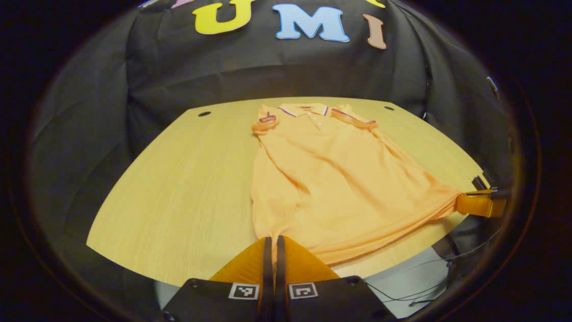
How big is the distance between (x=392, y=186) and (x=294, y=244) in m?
0.228

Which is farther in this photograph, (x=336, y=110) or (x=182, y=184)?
(x=336, y=110)

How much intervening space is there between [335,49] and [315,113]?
0.473m

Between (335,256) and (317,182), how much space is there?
5.48 inches

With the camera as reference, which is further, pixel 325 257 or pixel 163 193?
pixel 163 193

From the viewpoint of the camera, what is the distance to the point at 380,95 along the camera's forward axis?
2.496 feet

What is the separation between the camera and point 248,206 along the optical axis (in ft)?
0.760

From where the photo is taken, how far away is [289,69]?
672mm

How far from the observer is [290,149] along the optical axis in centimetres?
34.8

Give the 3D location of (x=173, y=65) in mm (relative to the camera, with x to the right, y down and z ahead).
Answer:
(-579, -595, 569)

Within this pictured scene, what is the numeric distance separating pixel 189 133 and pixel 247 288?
52.4cm

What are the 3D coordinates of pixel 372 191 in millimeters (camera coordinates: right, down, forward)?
(145, 55, 242)

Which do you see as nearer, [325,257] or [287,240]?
[287,240]

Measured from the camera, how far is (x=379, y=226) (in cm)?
18.8

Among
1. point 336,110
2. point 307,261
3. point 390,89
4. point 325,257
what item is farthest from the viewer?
point 390,89

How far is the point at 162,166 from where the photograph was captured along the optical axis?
1.036 feet

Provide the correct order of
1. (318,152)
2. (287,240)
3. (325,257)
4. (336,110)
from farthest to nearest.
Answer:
(336,110) > (318,152) > (325,257) > (287,240)

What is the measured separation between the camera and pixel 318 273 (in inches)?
3.28

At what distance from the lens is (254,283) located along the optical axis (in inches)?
2.75

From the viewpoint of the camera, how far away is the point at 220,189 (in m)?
0.259

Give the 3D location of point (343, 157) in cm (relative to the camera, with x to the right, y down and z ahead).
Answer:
(11.7, -0.8, 31.7)

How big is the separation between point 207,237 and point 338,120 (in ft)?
1.565

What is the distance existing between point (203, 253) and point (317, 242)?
149mm
